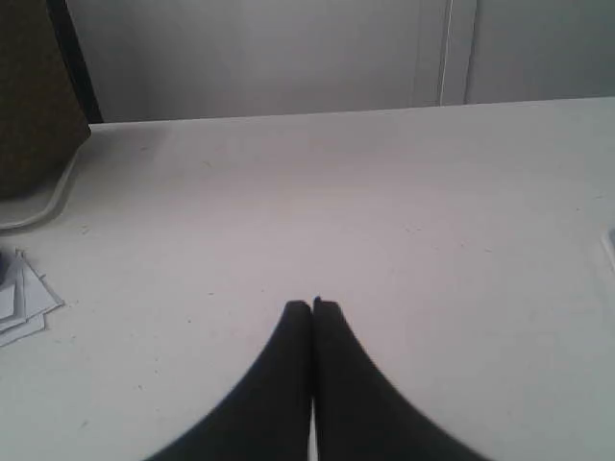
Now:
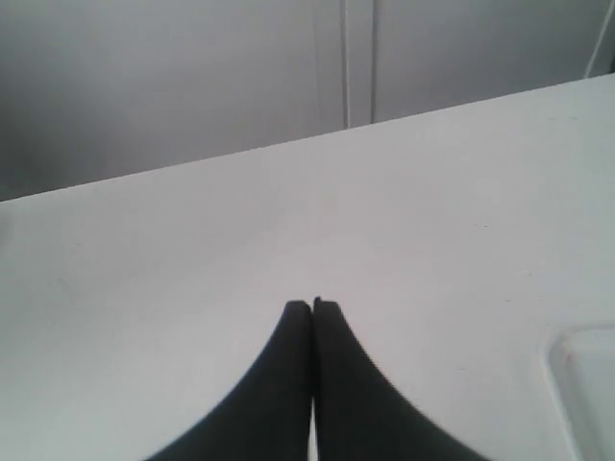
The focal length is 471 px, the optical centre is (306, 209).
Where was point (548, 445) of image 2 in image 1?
[606, 286]
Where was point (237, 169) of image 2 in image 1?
[348, 120]
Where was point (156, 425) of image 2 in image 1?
[269, 237]
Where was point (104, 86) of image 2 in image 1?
[241, 77]
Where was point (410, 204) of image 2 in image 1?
[498, 150]
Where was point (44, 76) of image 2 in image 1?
[199, 61]
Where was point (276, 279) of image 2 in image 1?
[374, 178]
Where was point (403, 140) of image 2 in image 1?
[496, 116]
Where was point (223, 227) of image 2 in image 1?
[333, 148]
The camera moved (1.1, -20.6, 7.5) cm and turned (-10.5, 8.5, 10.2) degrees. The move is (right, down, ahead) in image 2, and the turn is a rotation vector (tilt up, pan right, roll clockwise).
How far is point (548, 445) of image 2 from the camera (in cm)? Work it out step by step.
Same point in image 1: (606, 286)
Lens distortion: small
Without the rotation = (606, 286) rotated by (10.5, -8.5, -10.2) degrees = (516, 153)
Disparity in y = 153 - 445 = -292 px
Pixels from centre = 153 - 209 = -56 px
Depth = (focal length * move down - pixels from centre * move ahead) / disparity = (471 * (-20.6) - (-56) * 7.5) / (-292) = (-9702.6 - (-420)) / (-292) = -9282.6 / (-292) = 31.8 cm
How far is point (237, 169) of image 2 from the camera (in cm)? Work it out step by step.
Same point in image 1: (348, 120)
Lens distortion: small
Without the rotation = (348, 120) rotated by (10.5, -8.5, -10.2) degrees = (253, 26)
Disparity in y = 26 - 169 = -143 px
Pixels from centre = 26 - 209 = -183 px
Depth = (focal length * move down - pixels from centre * move ahead) / disparity = (471 * (-20.6) - (-183) * 7.5) / (-143) = (-9702.6 - (-1372.5)) / (-143) = -8330.1 / (-143) = 58.3 cm
